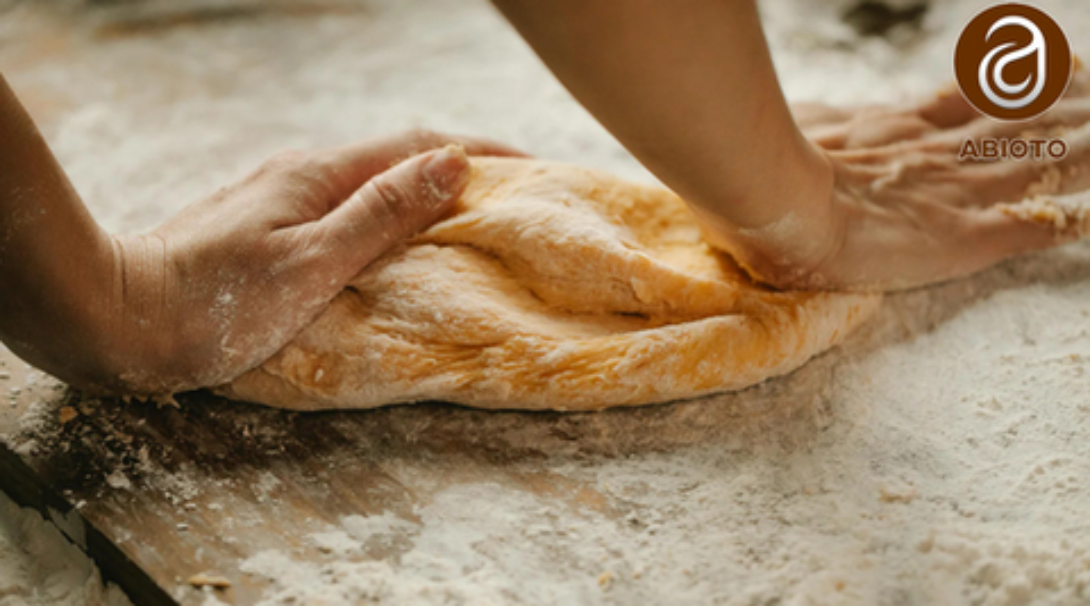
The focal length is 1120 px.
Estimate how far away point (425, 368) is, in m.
0.44
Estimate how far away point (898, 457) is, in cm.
43.2
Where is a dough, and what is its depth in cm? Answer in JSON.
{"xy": [548, 309], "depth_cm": 47.1}
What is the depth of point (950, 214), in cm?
50.8
